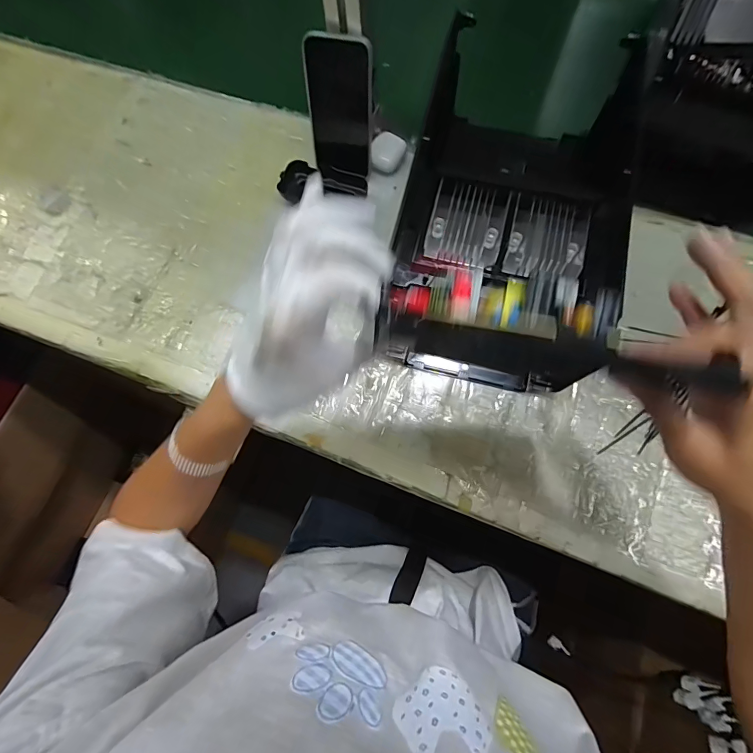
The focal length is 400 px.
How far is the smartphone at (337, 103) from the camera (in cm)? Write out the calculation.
Edges: (341, 34), (340, 191)
Physical size parallel to the image plane ~ 17.9 cm
Size in the image = sqrt((341 - 340)**2 + (191 - 34)**2) = 157 px
Distance = focal length * physical size / size in the image = 400 * 17.9 / 157 = 45.6 cm
